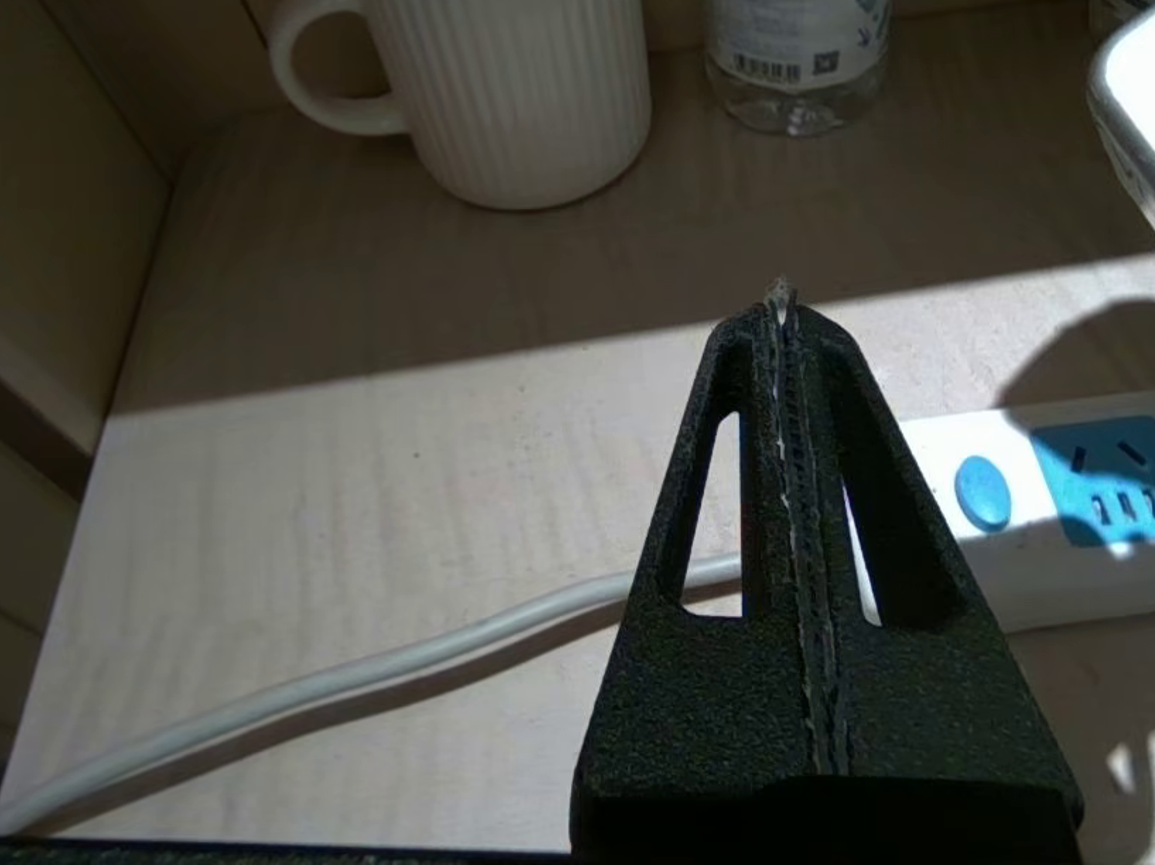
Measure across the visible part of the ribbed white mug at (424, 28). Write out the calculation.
True size ≈ 12.2 cm
Edges: (270, 28), (643, 28)
Apparent size = 643 − 270 = 373 px
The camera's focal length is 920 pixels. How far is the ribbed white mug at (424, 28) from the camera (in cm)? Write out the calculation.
Depth = focal length × true size / apparent size = 920 × 12.2 / 373 = 30.1 cm
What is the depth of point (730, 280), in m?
0.31
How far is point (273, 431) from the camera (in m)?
0.28
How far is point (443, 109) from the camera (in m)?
0.30
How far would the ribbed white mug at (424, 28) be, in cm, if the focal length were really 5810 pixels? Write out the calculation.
Depth = focal length × true size / apparent size = 5810 × 12.2 / 373 = 190.0 cm
